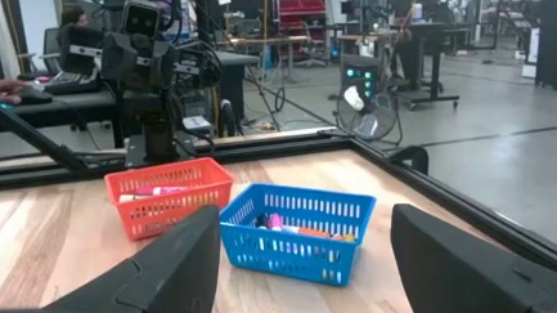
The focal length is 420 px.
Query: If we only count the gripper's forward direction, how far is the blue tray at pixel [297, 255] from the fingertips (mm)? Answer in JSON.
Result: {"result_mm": 245}
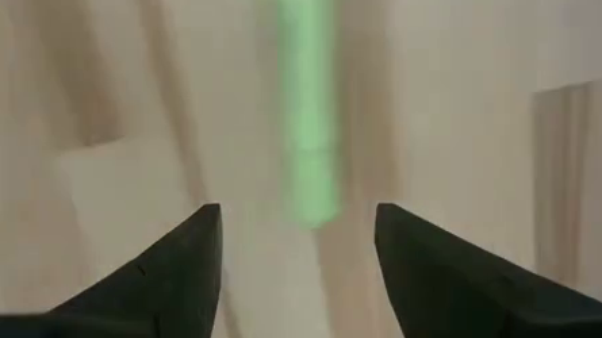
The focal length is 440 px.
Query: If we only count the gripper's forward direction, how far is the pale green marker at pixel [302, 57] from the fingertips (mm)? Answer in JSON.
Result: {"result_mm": 59}
